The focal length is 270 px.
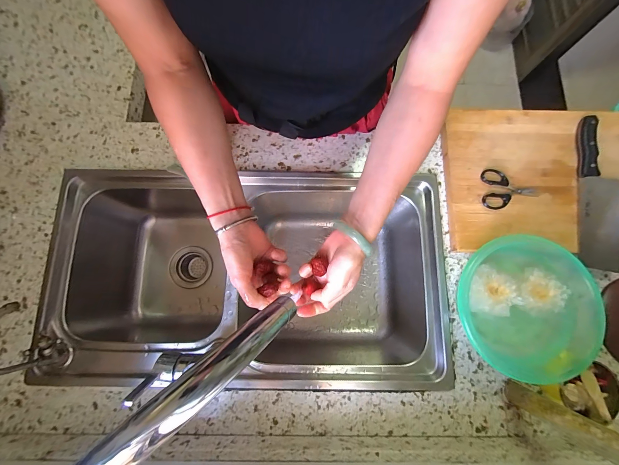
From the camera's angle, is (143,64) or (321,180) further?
(321,180)

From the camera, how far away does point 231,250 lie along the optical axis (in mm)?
340

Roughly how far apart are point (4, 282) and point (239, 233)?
51.0cm

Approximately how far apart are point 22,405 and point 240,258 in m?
0.492

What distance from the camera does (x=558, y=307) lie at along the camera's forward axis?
0.449m

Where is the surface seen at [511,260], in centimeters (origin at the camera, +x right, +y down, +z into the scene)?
(35.1, 4.8, 46.4)

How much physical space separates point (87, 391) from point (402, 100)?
0.686 meters

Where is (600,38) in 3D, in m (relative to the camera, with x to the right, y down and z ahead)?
(1.689, -1.127, 1.551)

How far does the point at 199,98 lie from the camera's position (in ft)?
1.076

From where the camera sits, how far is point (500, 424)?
0.458 m

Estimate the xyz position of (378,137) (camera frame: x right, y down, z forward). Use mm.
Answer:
(91, -125, 353)

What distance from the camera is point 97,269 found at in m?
0.576

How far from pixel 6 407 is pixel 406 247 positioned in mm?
792

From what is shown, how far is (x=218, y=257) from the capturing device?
28.21 inches

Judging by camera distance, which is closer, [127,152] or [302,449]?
[302,449]

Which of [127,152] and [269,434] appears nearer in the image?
[269,434]

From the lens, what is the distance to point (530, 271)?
46.2 centimetres

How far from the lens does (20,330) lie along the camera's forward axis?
1.568ft

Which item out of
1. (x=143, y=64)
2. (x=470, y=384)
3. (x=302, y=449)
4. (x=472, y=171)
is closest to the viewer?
(x=143, y=64)

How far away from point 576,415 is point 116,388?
69.9cm

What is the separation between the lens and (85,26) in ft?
2.005

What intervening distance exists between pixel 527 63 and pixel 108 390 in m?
2.117

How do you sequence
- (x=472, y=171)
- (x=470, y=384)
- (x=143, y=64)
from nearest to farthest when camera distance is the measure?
(x=143, y=64) → (x=470, y=384) → (x=472, y=171)
